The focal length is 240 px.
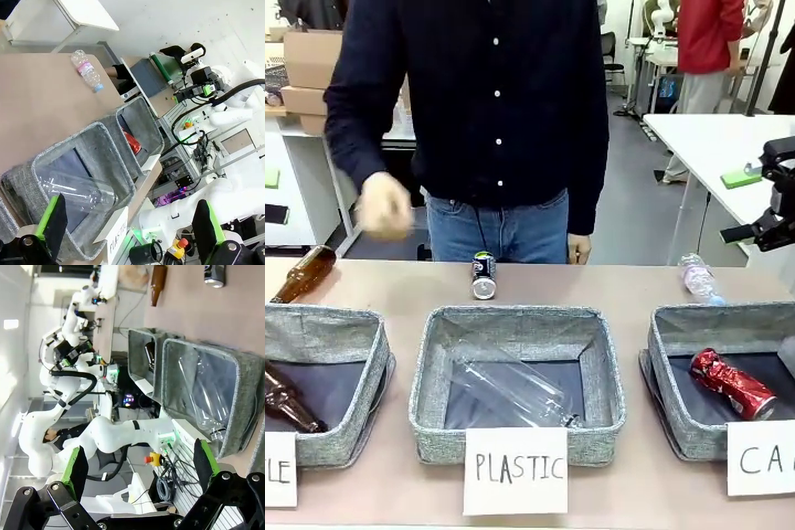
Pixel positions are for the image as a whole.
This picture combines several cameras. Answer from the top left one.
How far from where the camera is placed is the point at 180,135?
2.135 metres

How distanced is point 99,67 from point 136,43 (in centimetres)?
284.3

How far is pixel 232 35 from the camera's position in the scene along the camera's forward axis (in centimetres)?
303.8

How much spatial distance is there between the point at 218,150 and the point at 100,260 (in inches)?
99.41

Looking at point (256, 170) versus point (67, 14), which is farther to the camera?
point (256, 170)

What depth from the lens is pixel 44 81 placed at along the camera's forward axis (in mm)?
668

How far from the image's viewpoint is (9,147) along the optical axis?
18.40 inches

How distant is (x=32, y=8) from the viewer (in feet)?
5.976

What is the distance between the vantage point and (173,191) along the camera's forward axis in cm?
212.1

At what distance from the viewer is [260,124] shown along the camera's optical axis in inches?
129.72

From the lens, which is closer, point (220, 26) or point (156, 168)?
point (156, 168)

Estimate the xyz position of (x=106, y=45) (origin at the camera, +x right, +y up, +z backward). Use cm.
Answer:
(-42.4, 145.0, -376.9)

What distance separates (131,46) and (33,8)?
2.056m

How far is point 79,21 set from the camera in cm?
110.2

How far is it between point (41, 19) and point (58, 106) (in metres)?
1.770

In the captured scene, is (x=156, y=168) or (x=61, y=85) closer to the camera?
(x=61, y=85)

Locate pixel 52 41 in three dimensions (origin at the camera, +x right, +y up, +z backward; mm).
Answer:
(-893, 1050, -2460)
